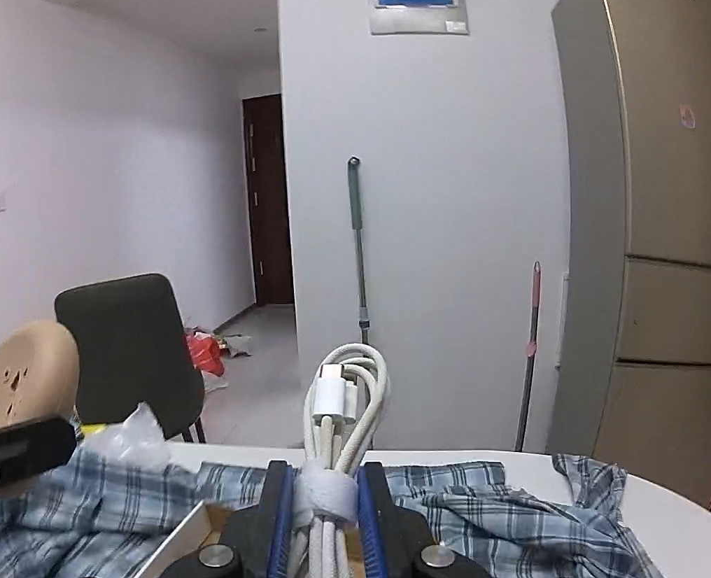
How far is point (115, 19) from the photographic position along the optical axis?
2029 mm

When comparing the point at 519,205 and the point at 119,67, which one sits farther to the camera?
the point at 119,67

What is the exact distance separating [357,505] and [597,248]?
1180 millimetres

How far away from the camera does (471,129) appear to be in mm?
1307

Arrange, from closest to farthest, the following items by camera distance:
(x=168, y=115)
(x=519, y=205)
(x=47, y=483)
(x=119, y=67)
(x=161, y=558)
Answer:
(x=161, y=558)
(x=47, y=483)
(x=519, y=205)
(x=119, y=67)
(x=168, y=115)

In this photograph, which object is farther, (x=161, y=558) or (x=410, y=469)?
(x=410, y=469)

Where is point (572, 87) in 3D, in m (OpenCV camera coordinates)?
(0.675, -0.653, 1.113)

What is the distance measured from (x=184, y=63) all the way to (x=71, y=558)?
3.51 m

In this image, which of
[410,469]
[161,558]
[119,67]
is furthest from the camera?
[119,67]

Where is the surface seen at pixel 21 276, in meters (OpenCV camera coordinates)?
(-1.500, -0.127, 1.529)

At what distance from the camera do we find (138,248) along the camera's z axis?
8.122ft

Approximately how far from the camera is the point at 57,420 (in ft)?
0.38

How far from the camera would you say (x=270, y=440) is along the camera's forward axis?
76.32 inches

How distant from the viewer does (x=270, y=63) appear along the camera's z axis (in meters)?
3.73

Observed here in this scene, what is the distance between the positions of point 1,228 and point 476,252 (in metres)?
1.92

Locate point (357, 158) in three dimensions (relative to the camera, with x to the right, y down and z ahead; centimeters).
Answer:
(1.1, -43.6, 138.8)

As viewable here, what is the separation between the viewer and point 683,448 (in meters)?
0.88

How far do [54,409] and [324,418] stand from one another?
0.319 feet

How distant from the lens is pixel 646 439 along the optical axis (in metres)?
0.90

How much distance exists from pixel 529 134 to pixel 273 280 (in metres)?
3.35

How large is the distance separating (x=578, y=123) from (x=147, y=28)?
276.7cm

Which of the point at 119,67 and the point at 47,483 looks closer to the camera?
the point at 47,483

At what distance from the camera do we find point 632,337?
876mm
